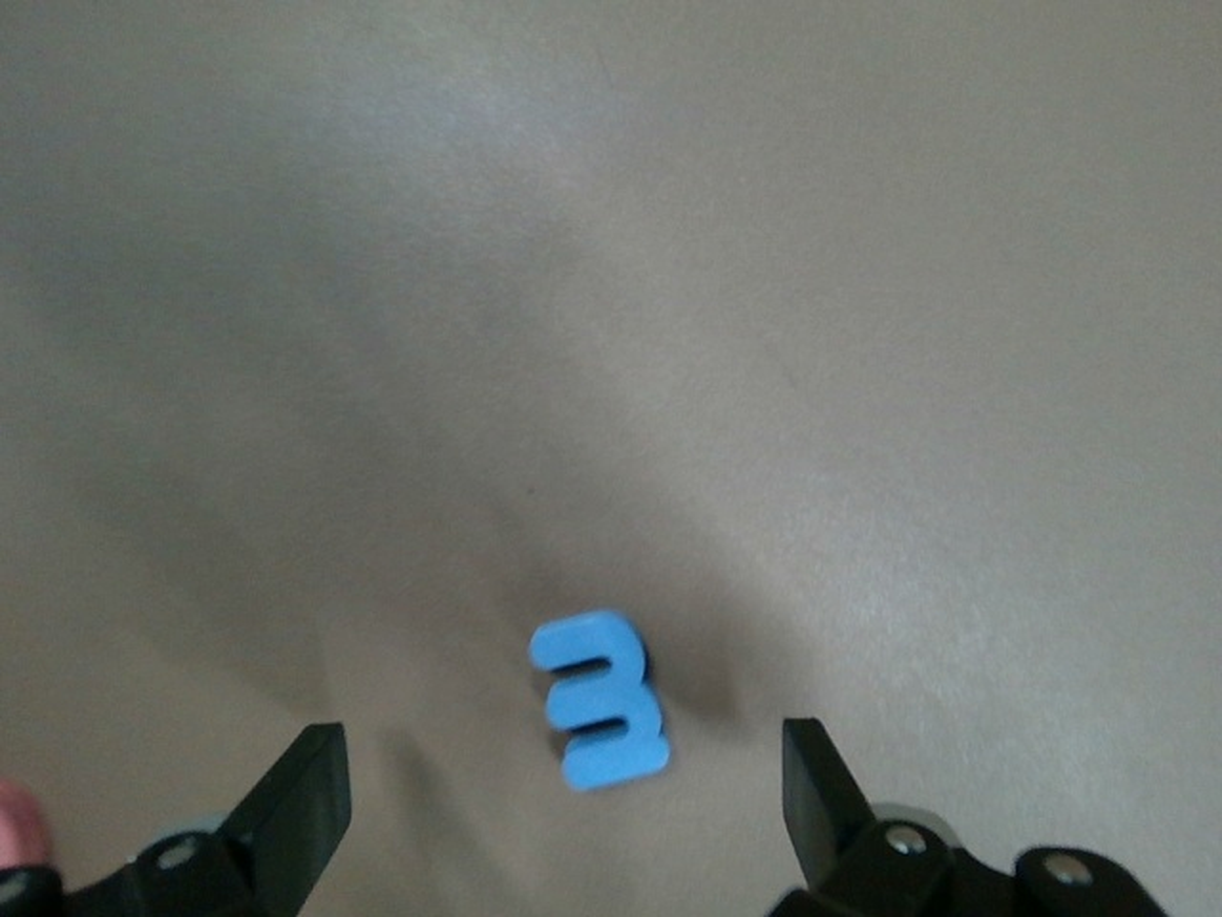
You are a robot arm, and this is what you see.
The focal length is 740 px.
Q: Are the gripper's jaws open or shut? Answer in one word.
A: Open
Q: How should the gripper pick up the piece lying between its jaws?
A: Close gently on its two opposite sides.
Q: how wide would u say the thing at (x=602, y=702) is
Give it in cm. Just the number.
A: 2.4
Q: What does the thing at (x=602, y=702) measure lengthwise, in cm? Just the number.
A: 3.8
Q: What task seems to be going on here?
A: The gripper seems to be getting ready to pick up a blue letter from the surface.
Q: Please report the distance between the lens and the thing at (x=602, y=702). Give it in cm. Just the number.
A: 16.3
